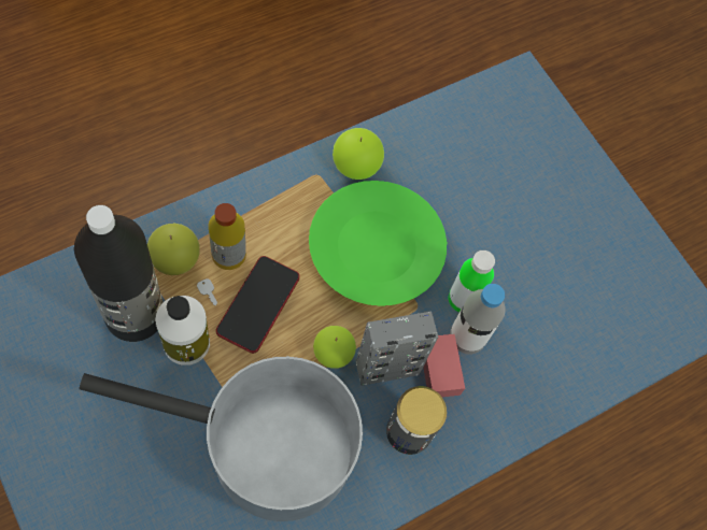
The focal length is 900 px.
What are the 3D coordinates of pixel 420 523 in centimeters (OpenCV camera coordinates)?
(14.5, 56.0, 196.1)

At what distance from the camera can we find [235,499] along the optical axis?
1.189m

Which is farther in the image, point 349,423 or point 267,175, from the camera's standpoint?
point 267,175

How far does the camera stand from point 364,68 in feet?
8.018

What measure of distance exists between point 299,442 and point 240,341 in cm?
17.1

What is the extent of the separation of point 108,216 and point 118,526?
1.430 feet

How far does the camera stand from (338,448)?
1267 mm

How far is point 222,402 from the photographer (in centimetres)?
120.4

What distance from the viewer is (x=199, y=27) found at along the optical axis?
8.044ft

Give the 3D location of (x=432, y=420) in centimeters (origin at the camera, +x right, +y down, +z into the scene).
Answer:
(10.2, 20.3, 117.5)

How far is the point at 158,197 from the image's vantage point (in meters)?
2.229

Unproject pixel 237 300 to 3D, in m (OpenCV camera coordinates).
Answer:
(-0.173, 0.053, 1.341)

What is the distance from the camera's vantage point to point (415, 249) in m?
1.406

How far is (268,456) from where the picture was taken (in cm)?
125.4

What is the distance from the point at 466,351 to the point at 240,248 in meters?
0.365

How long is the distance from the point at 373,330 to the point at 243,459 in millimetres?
268

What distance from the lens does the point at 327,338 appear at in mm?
1279

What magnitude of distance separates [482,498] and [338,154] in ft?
3.139

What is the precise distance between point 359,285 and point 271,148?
102.6cm
